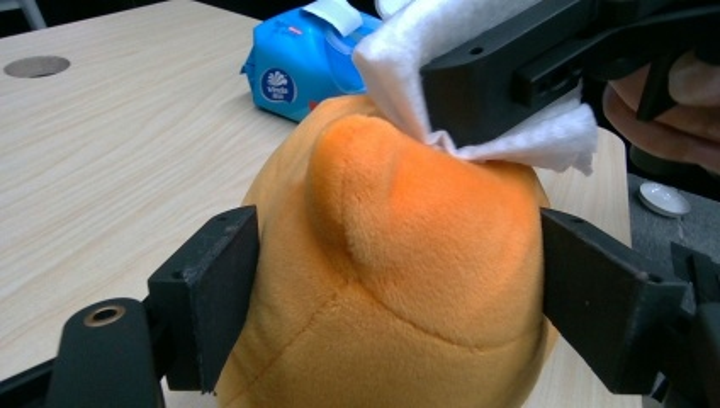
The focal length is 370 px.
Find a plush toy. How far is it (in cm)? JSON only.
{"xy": [396, 320], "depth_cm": 6.9}
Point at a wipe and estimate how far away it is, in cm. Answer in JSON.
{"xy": [551, 141], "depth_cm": 8.7}
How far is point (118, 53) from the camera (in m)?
0.374
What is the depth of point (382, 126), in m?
0.081
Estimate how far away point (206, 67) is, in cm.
37.2
